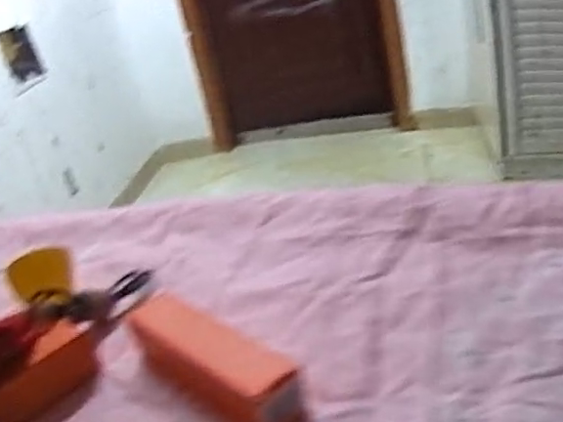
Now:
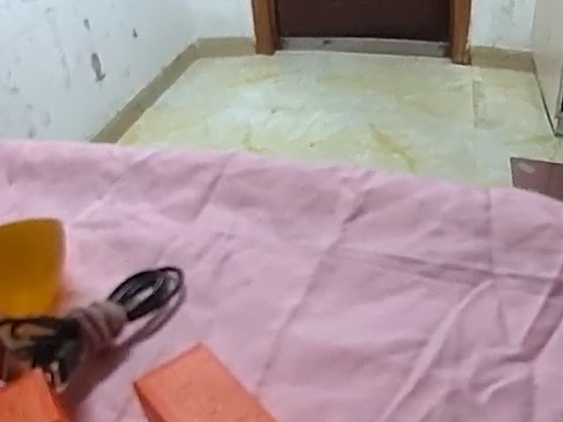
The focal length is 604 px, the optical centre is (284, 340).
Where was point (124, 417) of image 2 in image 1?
[123, 351]
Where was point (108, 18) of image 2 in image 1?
[74, 134]
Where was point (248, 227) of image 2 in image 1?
[196, 241]
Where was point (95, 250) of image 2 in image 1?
[95, 272]
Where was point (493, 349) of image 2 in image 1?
[354, 275]
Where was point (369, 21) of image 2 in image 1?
[317, 104]
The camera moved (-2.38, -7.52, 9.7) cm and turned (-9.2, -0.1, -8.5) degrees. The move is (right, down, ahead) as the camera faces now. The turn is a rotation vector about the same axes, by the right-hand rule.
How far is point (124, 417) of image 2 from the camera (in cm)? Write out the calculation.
Same point in image 1: (123, 351)
Lens distortion: small
With the camera's turn undone = (123, 351) rotated by (9.2, 0.1, 8.5) degrees = (129, 229)
Shift in y = 229 - 417 = -188 px
Pixels from centre = 229 - 340 = -111 px
Depth = (focal length × move down - pixels from centre × move ahead) / shift = (604 × (-7.52) - (-111) × 9.7) / (-188) = (-4542.08 - (-1076.7)) / (-188) = -3465.38 / (-188) = 18.4 cm
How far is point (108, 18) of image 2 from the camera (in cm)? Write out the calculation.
Same point in image 1: (74, 134)
Lens distortion: too large to triangulate
Depth by eye ≈ 175.1 cm
